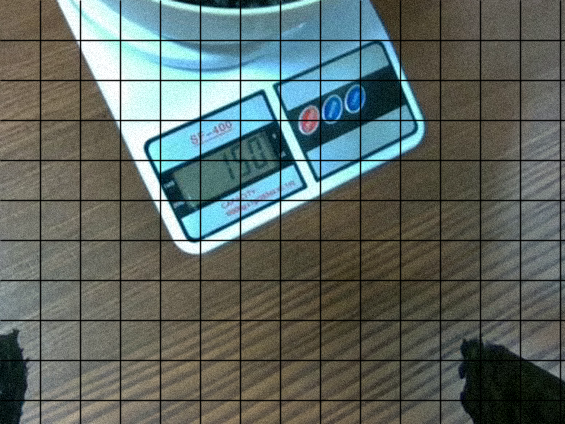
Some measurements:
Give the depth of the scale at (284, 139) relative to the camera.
246 mm.
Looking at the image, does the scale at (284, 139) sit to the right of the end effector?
Yes.
